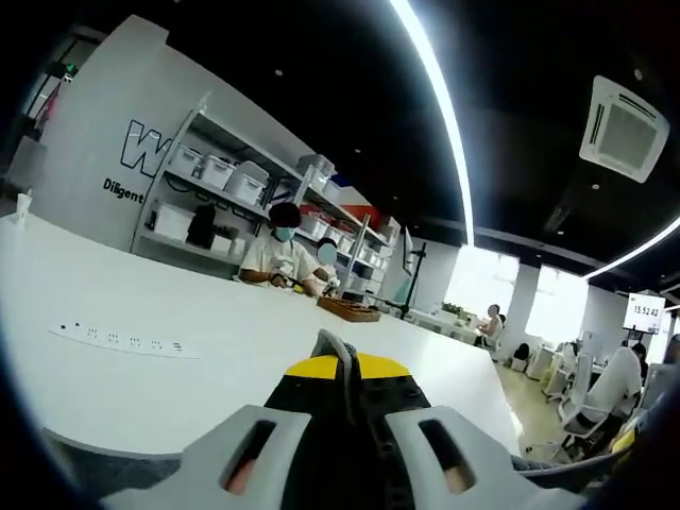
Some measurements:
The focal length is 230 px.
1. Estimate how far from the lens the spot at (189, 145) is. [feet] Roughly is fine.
6 ft
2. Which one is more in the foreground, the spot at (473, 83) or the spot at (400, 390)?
The spot at (400, 390)
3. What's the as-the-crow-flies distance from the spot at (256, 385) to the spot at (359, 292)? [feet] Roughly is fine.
12 ft
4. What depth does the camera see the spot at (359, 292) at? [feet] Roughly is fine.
12 ft
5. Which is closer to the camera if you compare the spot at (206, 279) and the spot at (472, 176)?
The spot at (206, 279)
